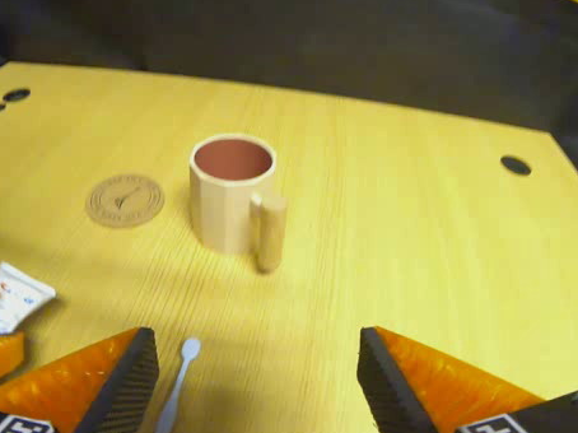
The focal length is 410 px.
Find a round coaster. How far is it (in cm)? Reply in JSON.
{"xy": [127, 199], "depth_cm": 44.5}
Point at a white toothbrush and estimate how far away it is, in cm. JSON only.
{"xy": [189, 348], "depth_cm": 29.3}
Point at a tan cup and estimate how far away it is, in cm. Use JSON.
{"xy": [229, 161], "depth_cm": 40.6}
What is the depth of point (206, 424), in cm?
23.5
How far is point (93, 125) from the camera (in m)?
0.575
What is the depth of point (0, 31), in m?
0.659
